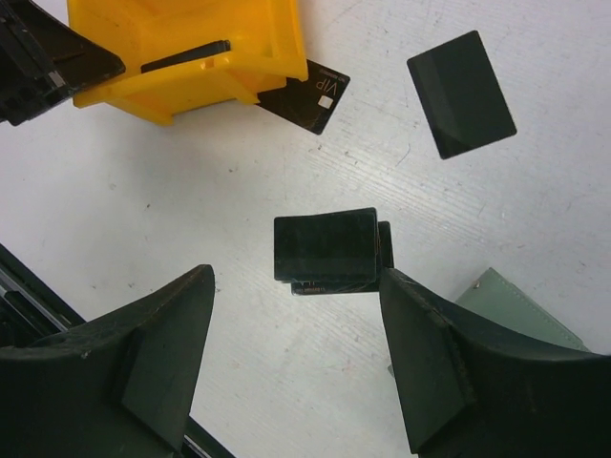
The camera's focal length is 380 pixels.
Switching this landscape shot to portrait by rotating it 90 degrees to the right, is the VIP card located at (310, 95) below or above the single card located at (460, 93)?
above

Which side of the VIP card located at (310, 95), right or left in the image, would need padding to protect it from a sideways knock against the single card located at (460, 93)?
right

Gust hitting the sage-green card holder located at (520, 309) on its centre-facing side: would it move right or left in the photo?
right

